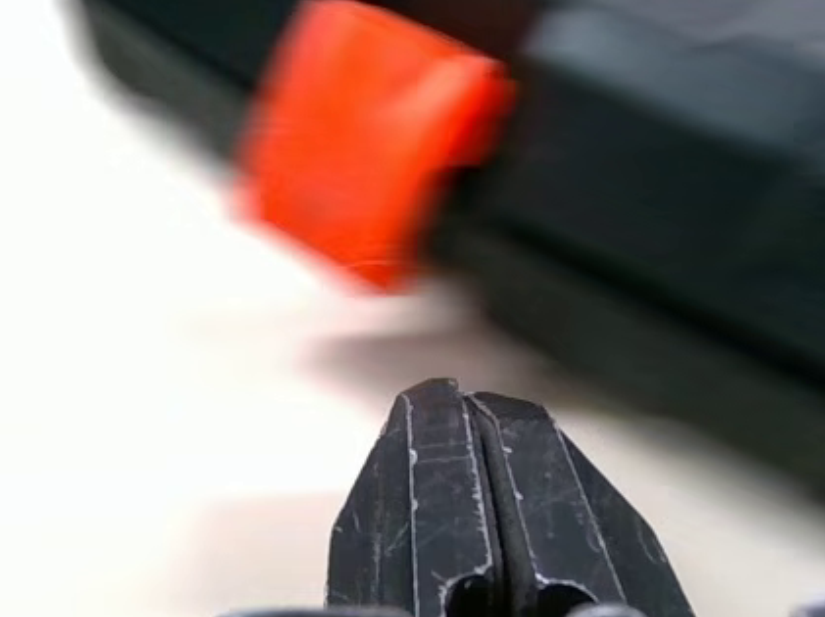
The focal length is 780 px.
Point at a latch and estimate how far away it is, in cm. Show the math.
Position in the image: (361, 132)
Opposite edges: (308, 250), (421, 24)
Span in pixels = √((421 - 308)² + (250 - 24)²) = 253 px
Real span ≈ 3.7 cm
Distance from the camera = focal length × real span / span in pixels = 780 × 3.7 / 253 = 11.4 cm
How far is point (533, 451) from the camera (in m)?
0.075
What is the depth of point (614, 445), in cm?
13.1
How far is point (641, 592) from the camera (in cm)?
6.1
